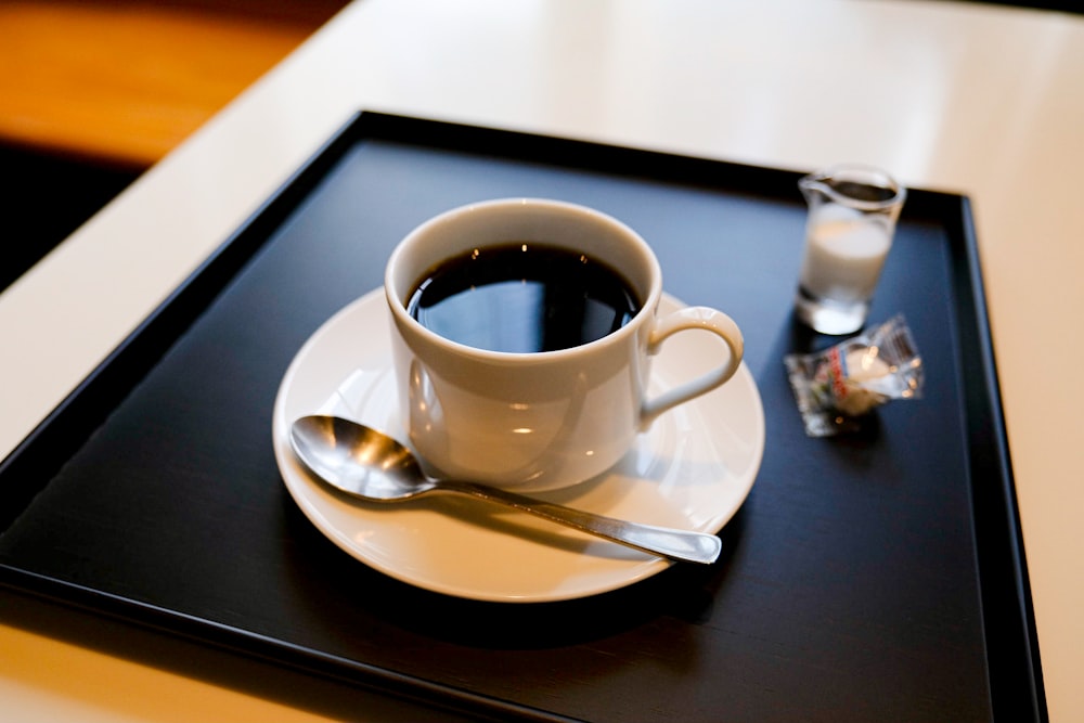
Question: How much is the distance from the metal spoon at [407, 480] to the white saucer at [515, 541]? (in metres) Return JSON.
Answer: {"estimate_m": 0.039}

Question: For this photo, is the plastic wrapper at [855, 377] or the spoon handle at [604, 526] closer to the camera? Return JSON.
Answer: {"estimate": "spoon handle"}

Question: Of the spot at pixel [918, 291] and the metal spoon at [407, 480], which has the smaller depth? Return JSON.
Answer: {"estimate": "metal spoon at [407, 480]"}

